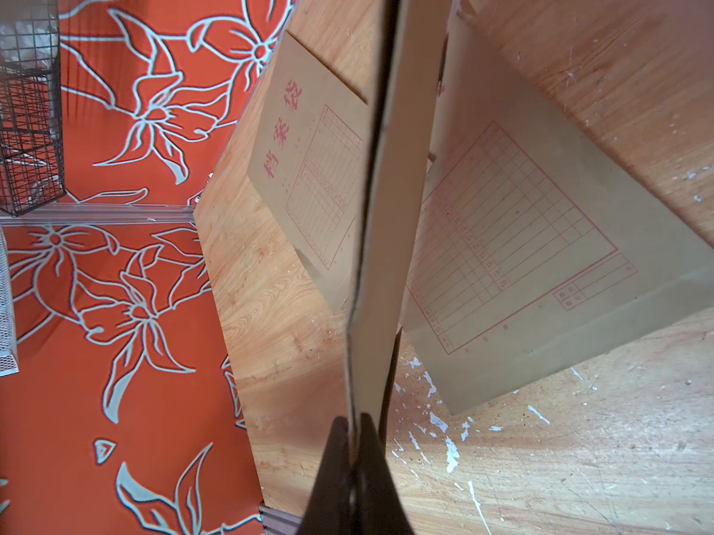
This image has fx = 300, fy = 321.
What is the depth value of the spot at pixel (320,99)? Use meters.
Estimated at 0.415 m.
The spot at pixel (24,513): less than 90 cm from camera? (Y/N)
Y
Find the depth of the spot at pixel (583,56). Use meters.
It's about 0.219 m away.
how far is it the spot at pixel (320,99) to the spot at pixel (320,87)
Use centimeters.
Approximately 1.5 cm.
